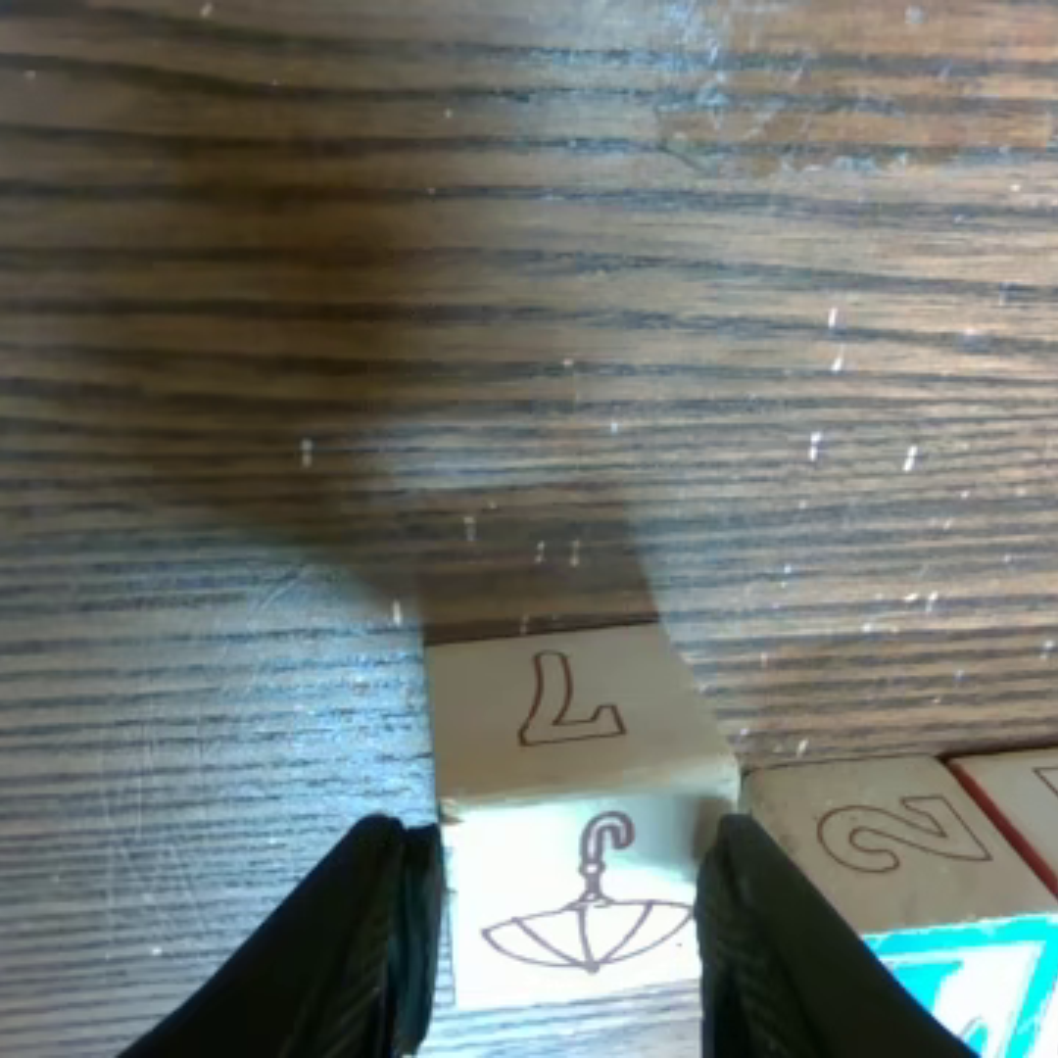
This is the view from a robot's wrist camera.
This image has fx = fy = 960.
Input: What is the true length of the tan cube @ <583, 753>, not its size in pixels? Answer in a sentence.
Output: It's about 0.039 m long.
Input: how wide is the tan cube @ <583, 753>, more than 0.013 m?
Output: yes
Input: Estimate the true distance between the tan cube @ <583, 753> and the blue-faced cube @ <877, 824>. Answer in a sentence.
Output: I'd say 0.052 m.
